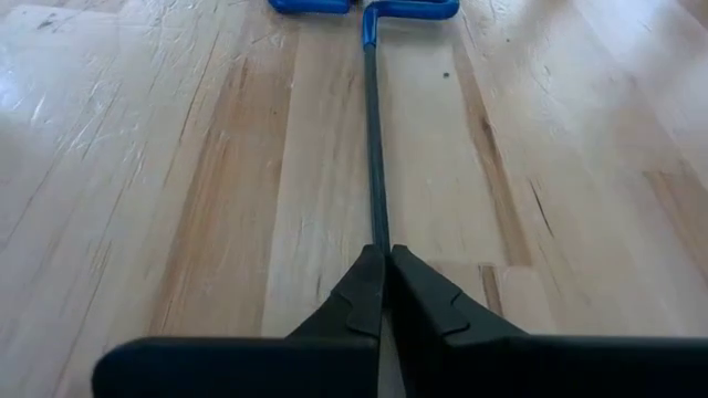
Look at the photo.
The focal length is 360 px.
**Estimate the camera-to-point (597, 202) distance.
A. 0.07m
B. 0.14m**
B

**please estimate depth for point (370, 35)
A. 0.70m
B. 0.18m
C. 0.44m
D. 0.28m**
B

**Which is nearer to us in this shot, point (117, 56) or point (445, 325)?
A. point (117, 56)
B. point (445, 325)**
B

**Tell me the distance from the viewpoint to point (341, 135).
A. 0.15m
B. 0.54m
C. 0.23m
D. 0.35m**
A

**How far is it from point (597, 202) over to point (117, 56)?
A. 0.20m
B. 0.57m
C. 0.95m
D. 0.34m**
A

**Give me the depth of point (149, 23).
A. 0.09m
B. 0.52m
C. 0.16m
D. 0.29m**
C

